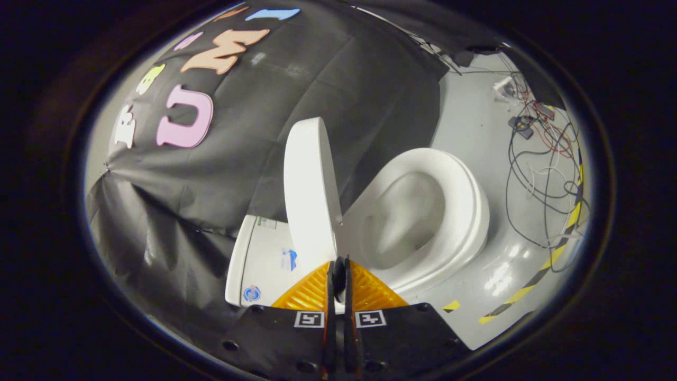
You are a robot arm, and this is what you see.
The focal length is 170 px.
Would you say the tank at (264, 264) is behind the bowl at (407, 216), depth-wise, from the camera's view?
no

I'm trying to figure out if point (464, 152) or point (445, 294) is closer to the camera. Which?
point (445, 294)

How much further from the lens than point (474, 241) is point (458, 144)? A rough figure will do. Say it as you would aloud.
forty-two centimetres

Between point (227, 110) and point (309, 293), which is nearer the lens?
point (309, 293)

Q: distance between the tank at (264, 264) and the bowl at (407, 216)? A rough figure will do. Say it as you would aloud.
forty centimetres

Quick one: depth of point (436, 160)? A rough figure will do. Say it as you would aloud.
twenty-nine centimetres

